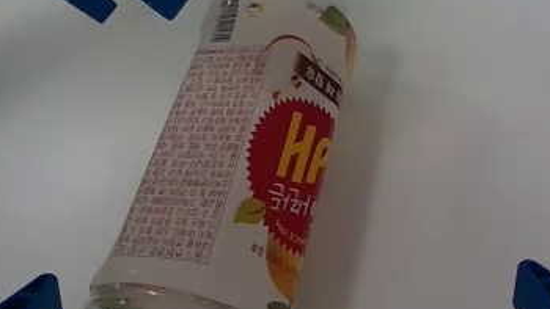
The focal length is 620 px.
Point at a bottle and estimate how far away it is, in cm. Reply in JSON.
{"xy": [197, 300], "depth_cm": 18.0}
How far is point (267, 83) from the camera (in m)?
0.222
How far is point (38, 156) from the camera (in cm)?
33.3
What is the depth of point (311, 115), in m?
0.229
